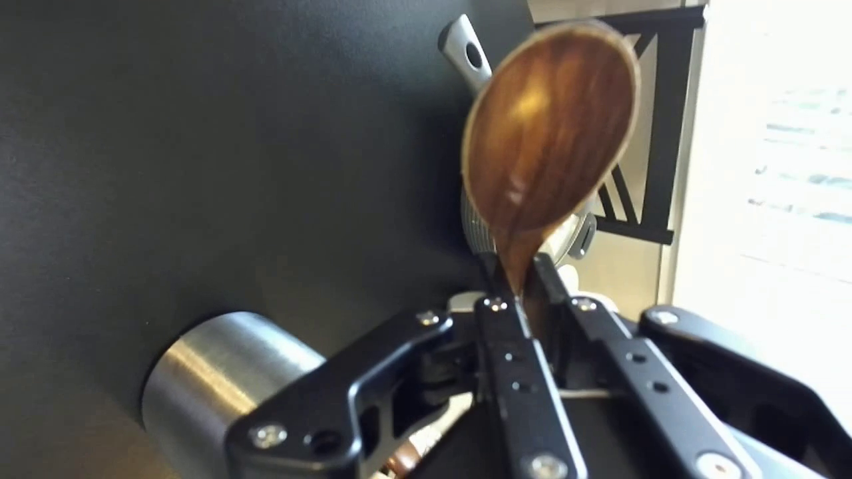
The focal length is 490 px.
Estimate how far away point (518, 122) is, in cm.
14.7
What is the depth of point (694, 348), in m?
0.11
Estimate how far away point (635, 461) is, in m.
0.08
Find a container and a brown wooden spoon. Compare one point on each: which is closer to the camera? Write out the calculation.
Container: at (219, 379), depth ≈ 34.8 cm
Brown wooden spoon: at (553, 126), depth ≈ 14.8 cm
Comparison: 14.8 < 34.8
Closer: brown wooden spoon
